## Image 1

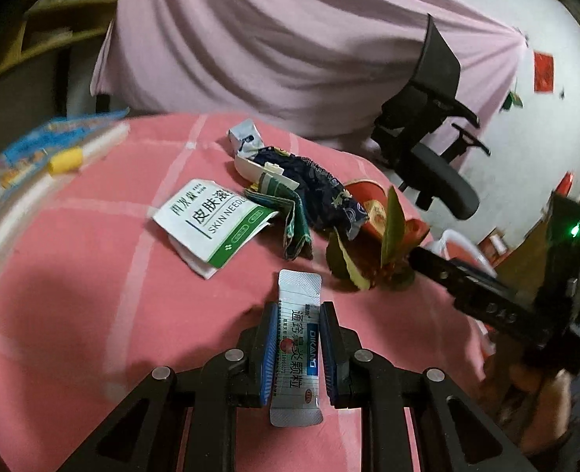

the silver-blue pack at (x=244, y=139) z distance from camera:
209 mm
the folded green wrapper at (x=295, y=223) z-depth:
156 mm
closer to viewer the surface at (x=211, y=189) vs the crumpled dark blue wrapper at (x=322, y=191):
the surface at (x=211, y=189)
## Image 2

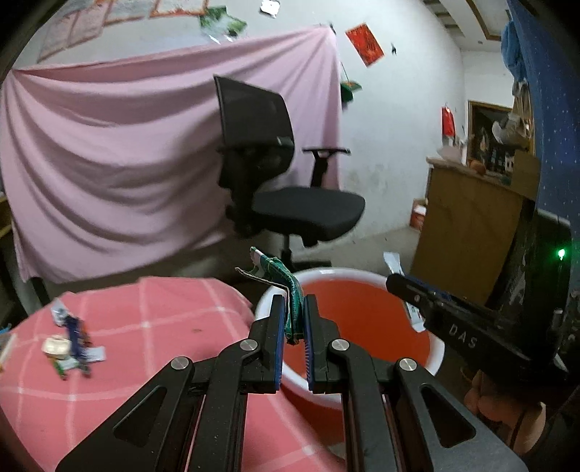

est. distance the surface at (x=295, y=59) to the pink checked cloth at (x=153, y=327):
1296 mm
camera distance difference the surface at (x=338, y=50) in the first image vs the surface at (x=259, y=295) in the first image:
556 mm
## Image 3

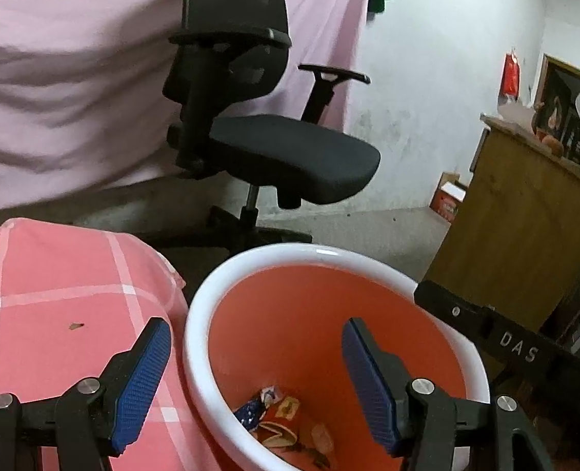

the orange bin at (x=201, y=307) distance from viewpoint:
228 mm
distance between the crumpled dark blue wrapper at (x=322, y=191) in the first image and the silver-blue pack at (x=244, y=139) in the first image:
89 mm
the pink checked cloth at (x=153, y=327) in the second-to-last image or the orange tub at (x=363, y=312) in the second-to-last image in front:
the pink checked cloth
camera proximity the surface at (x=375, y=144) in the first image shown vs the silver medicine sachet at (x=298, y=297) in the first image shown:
the silver medicine sachet at (x=298, y=297) in the first image shown
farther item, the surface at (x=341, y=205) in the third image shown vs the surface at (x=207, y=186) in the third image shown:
the surface at (x=341, y=205) in the third image shown
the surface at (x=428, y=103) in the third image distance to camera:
1589 mm
